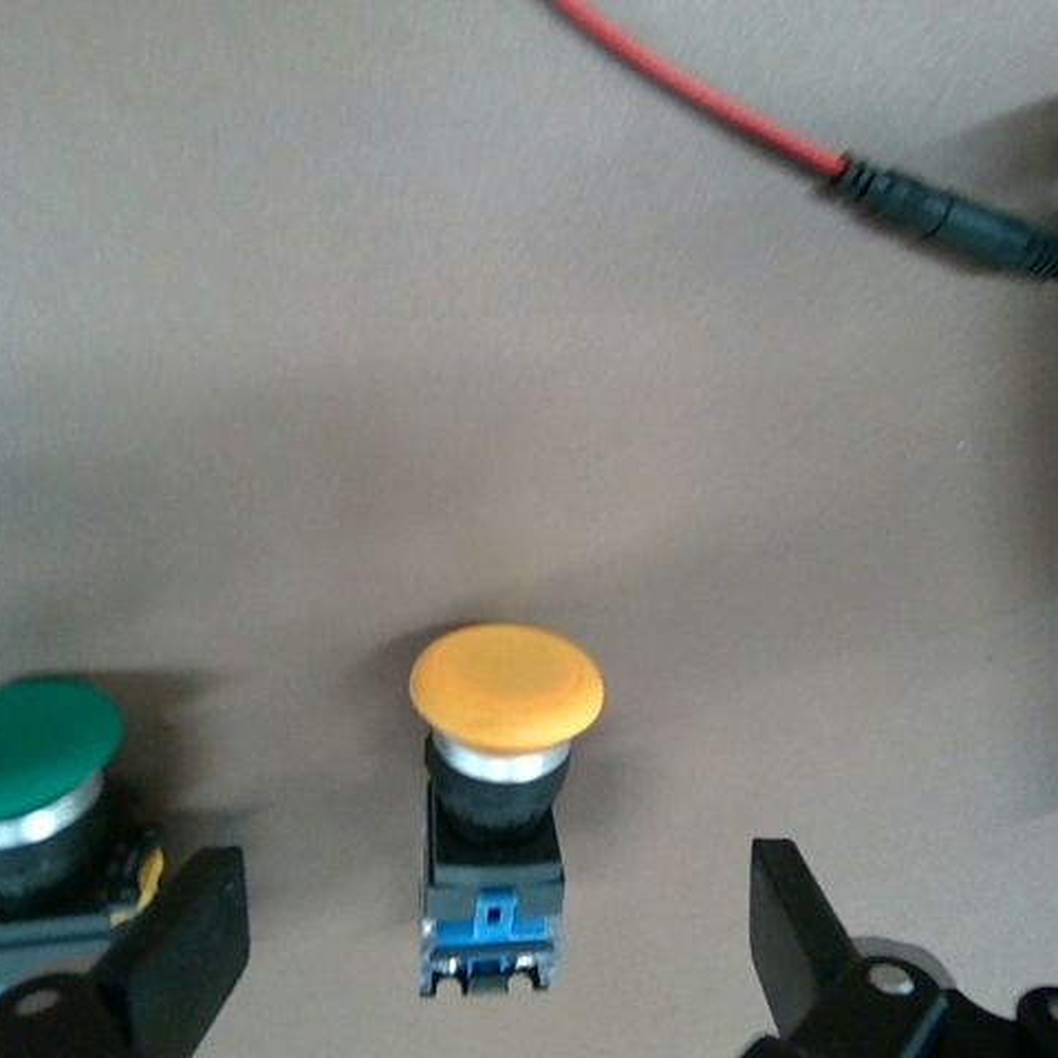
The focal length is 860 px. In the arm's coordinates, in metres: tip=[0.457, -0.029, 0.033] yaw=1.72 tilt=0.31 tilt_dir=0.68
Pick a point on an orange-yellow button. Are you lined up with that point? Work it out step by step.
Orange-yellow button: pixel (503, 761)
Where the gripper would land: (498, 824)
Error right in the picture ~ 0.002 m
Error up in the picture ~ 0.018 m
Picture right, in the arm's axes = (cos(yaw), sin(yaw)) = (cos(1.72), sin(1.72)) = (-0.149, 0.989)
Picture up, in the arm's axes = (-sin(yaw), cos(yaw)) = (-0.989, -0.149)
Move = error right * picture right + error up * picture up = 0.002 * (-0.149, 0.989) + 0.018 * (-0.989, -0.149) = (-0.018, -0.001) m
Goal = tip + move = (0.457, -0.029) + (-0.018, -0.001) = (0.439, -0.030) m
Length of the move = sqrt((-0.018)**2 + (-0.001)**2) = 0.018 m
Lined up (within 0.02 m)? 0.018 < 0.02, so yes
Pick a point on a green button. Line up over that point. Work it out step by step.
Green button: pixel (7, 799)
Where the gripper would land: (498, 824)
Error right in the picture ~ -0.091 m
Error up in the picture ~ 0.017 m
Picture right, in the arm's axes = (cos(yaw), sin(yaw)) = (cos(1.72), sin(1.72)) = (-0.149, 0.989)
Picture up, in the arm's axes = (-sin(yaw), cos(yaw)) = (-0.989, -0.149)
Move = error right * picture right + error up * picture up = -0.091 * (-0.149, 0.989) + 0.017 * (-0.989, -0.149) = (-0.003, -0.093) m
Goal = tip + move = (0.457, -0.029) + (-0.003, -0.093) = (0.454, -0.122) m
Length of the move = sqrt((-0.003)**2 + (-0.093)**2) = 0.093 m
Lined up before the move (within 0.02 m)? 0.093 >= 0.02, so no
